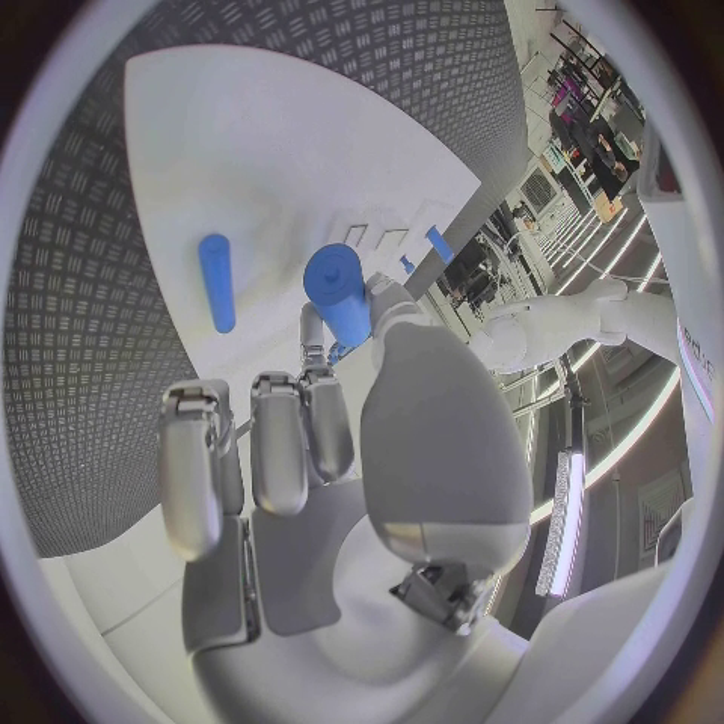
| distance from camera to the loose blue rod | 0.079 meters |
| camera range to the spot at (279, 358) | 0.240 meters |
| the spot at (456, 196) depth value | 0.224 meters |
